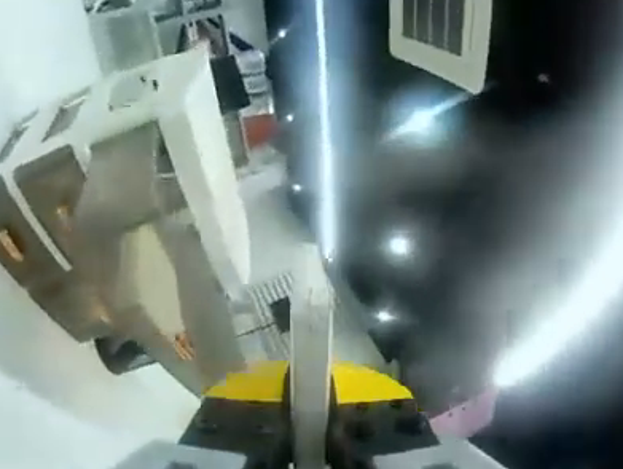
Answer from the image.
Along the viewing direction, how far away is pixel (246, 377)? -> I'd estimate 0.10 m.
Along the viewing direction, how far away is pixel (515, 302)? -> I'd estimate 2.39 m.
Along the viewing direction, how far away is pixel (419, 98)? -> I'd estimate 2.52 m.
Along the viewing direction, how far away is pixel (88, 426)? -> I'd estimate 0.26 m.
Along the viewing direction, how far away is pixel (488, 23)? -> I'd estimate 1.32 m.
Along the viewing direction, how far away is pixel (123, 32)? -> I'd estimate 1.38 m.
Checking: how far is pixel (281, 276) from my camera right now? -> Roughly 5.02 m.
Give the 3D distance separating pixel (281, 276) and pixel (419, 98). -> Somewhere around 3.34 m.
